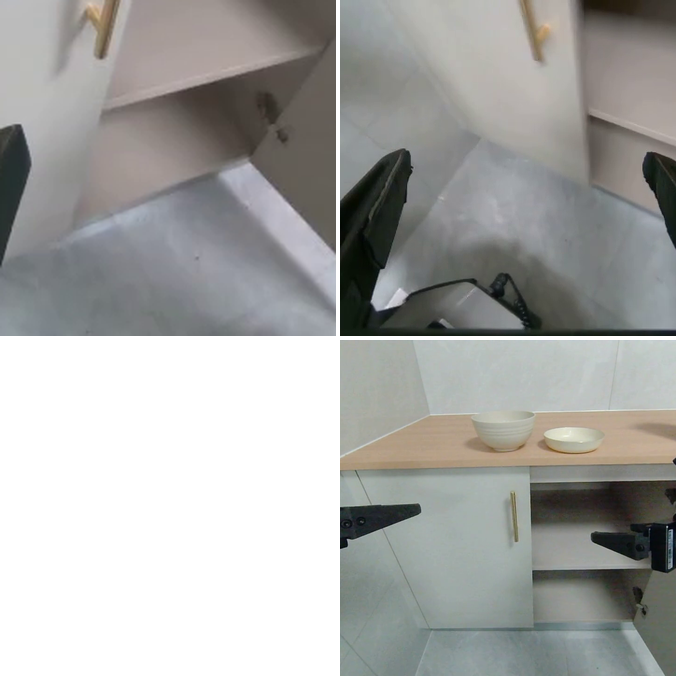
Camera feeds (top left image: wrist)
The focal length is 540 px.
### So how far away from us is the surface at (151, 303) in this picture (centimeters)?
I'd say 89.4 cm.

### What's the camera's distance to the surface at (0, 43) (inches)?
Depth: 15.1 in.

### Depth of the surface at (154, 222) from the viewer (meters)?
About 0.958 m.

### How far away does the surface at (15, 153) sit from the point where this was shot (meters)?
Its depth is about 0.126 m.

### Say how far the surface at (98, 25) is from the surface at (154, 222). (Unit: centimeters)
Roughly 58.0 cm.

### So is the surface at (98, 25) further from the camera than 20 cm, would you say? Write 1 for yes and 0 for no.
1

